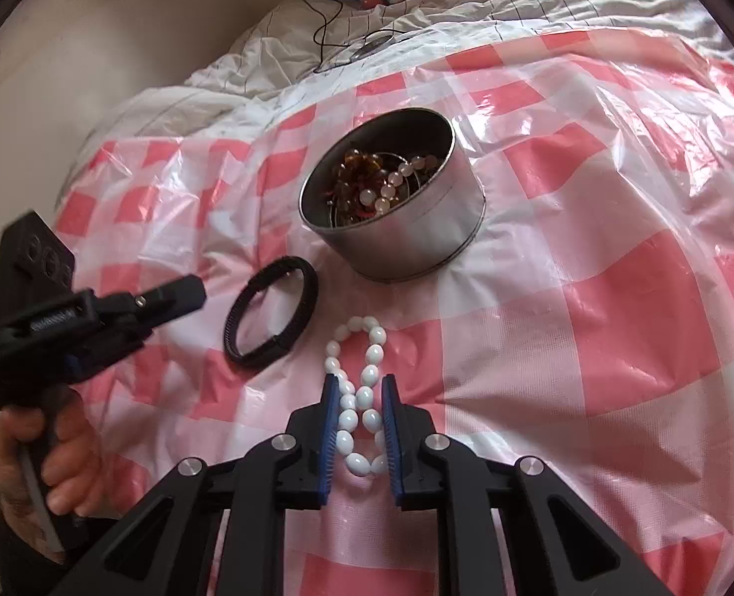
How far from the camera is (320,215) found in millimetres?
178

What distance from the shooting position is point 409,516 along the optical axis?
0.090 meters

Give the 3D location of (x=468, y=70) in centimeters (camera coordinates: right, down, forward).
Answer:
(10.9, -24.3, 24.5)

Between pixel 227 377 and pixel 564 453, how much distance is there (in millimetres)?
180

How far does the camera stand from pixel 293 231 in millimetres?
222

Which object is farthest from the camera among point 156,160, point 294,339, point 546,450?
point 156,160

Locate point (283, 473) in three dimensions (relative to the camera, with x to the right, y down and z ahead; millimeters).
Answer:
(-22, 45, 68)

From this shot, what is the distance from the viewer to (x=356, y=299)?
167mm

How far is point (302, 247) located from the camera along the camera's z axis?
20.8cm

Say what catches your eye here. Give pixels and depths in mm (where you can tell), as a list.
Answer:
- white bead bracelet (375,355)
- pink-and-white checked plastic sheet (608,300): 89 mm
- round metal tin (409,241): 135 mm
- black braided bracelet (280,347)

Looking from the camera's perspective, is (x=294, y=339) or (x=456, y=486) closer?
(x=456, y=486)

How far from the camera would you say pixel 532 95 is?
0.181 m

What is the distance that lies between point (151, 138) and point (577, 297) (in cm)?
52.2

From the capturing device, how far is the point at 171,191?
0.305 metres

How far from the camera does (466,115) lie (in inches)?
8.04

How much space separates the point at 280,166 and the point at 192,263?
5.62 inches

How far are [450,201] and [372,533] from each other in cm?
14.3

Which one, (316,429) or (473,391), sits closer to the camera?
(316,429)
